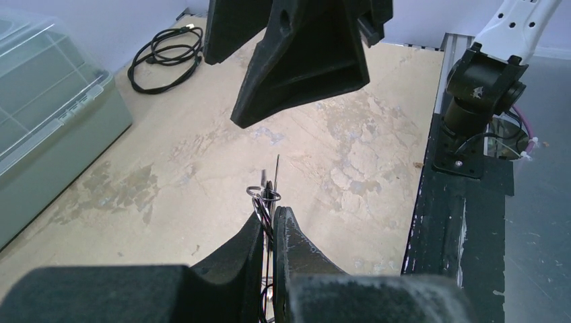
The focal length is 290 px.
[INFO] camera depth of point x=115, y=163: 20.3 inches
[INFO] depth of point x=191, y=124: 22.0 inches
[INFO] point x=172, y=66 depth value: 26.9 inches
